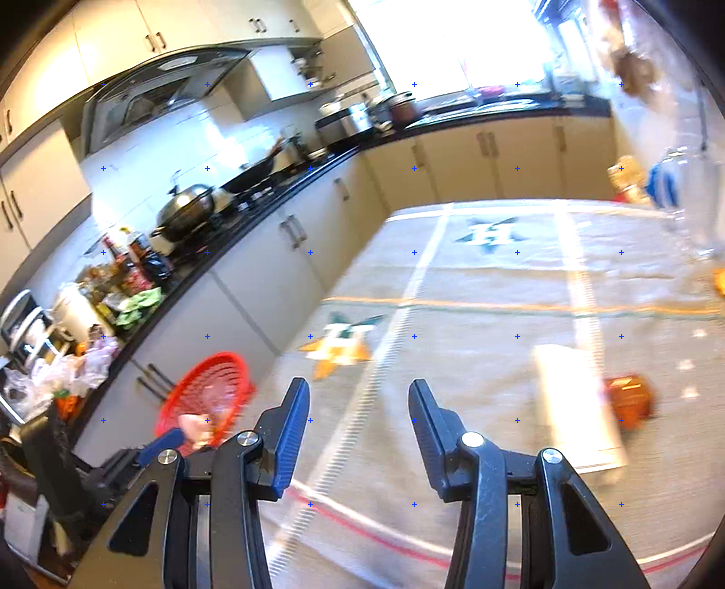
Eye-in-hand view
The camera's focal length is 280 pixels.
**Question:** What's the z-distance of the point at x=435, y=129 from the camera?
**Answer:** Maybe 1.180 m.

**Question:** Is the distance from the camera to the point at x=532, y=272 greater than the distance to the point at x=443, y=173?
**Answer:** No.

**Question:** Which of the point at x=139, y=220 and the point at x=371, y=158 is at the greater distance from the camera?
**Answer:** The point at x=371, y=158, by depth.

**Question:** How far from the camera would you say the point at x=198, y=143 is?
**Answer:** Approximately 1.156 m.

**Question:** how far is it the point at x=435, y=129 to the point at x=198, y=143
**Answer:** It comes to 1.301 m.

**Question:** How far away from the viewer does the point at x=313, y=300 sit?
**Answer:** Somewhere near 1.239 m.

